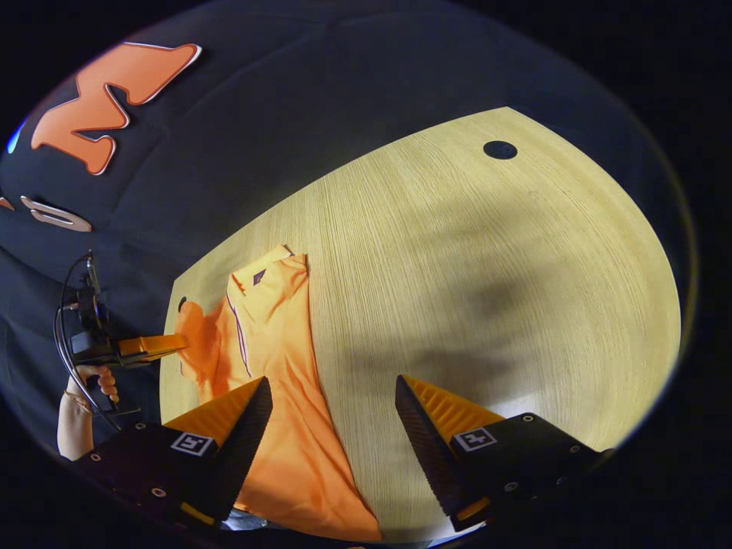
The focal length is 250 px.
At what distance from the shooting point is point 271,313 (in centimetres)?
35.0

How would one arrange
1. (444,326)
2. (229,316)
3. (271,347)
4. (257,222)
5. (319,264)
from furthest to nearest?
(257,222), (229,316), (319,264), (271,347), (444,326)

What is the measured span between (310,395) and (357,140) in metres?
0.467

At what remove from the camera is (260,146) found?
1.125 ft

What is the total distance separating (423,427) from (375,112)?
17.91 inches

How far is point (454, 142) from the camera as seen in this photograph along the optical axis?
1.145 feet

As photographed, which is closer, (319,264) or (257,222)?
(319,264)

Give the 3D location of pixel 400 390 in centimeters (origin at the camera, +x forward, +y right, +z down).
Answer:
(13.2, 2.4, 7.9)

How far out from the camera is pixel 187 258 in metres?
0.599

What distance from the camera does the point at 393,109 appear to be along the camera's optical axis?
327mm

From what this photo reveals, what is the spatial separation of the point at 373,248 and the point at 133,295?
878mm

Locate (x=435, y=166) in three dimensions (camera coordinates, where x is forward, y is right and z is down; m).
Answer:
(0.347, 0.118, -0.193)

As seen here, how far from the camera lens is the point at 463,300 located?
0.243m

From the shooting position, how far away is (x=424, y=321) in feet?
0.831

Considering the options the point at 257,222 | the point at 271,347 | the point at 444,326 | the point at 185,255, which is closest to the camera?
the point at 444,326

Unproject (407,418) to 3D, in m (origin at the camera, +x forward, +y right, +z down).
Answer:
(0.113, 0.027, 0.090)

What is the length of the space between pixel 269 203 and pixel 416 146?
0.341m

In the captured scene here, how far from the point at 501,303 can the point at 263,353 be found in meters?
0.322

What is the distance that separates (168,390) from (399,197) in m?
0.762

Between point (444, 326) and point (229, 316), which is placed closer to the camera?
point (444, 326)

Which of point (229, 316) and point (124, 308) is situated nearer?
point (229, 316)

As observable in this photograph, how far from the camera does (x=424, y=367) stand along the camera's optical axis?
229mm

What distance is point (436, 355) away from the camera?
0.230 m
